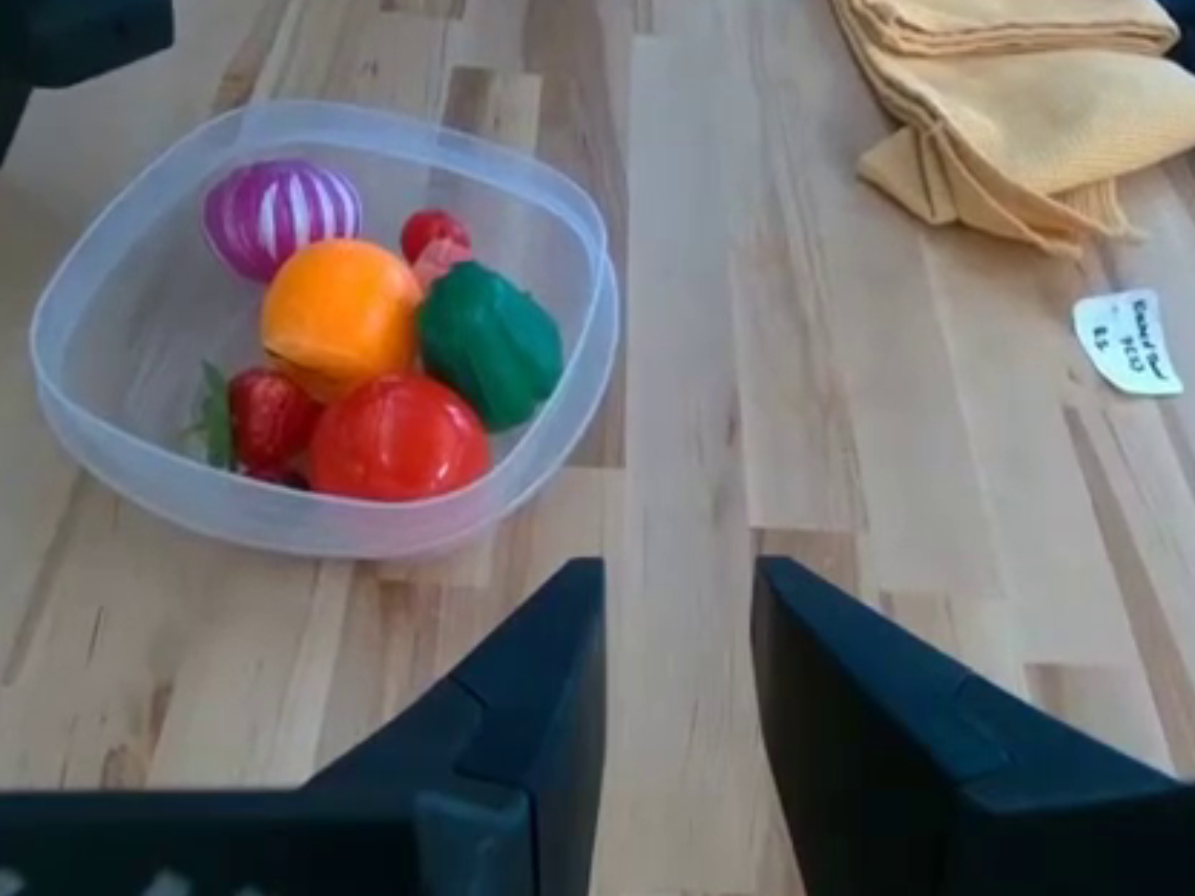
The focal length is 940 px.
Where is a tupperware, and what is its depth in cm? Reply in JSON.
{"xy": [124, 449], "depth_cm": 27.4}
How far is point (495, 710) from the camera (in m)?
0.07
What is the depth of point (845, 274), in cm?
40.4
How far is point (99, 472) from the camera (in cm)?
28.5
